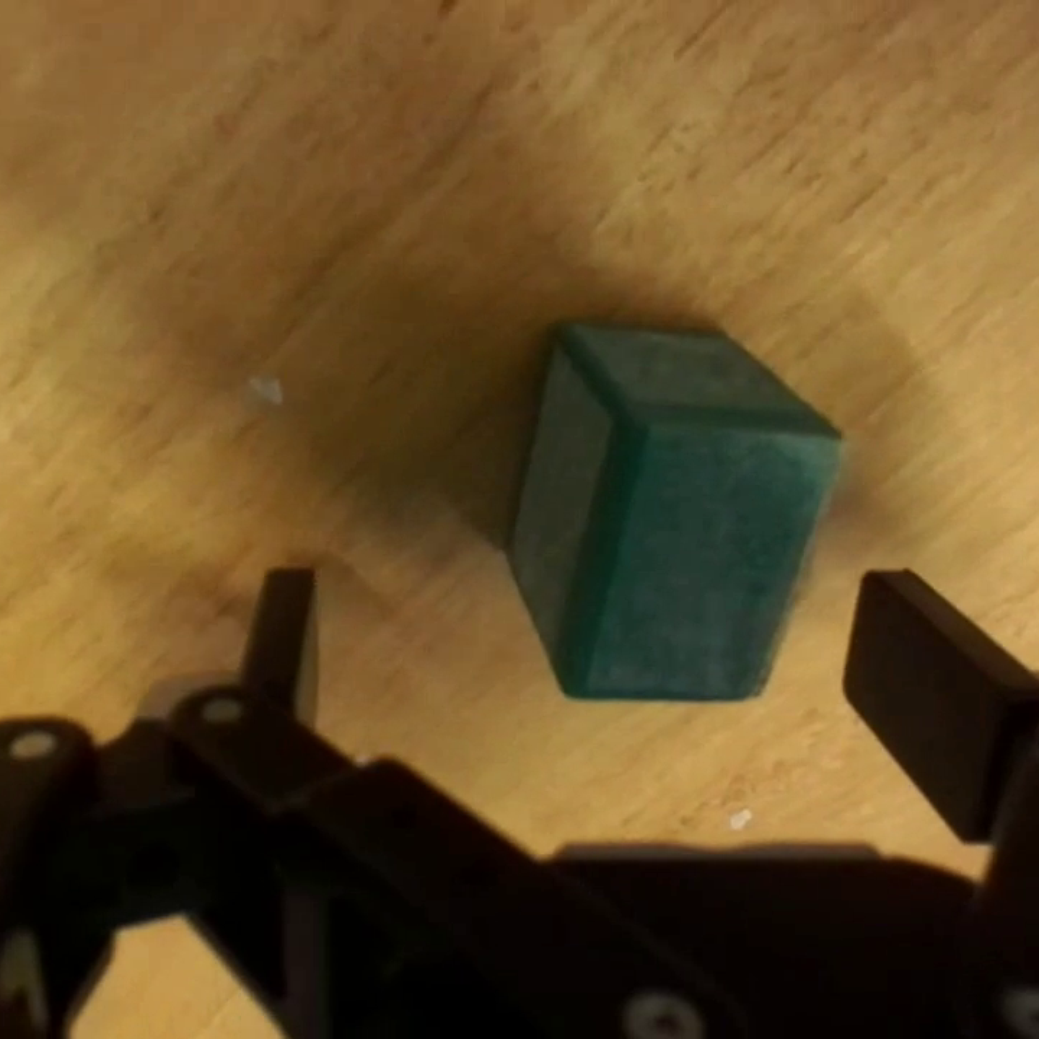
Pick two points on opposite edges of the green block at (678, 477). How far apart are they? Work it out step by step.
Actual size ≈ 5.3 cm
Opposite edges: (628, 700), (712, 333)
Size in the image = sqrt((712 - 628)^2 + (700 - 333)^2) = 376 px
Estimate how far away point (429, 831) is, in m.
0.09
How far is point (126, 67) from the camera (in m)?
0.13
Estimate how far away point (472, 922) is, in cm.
7.8
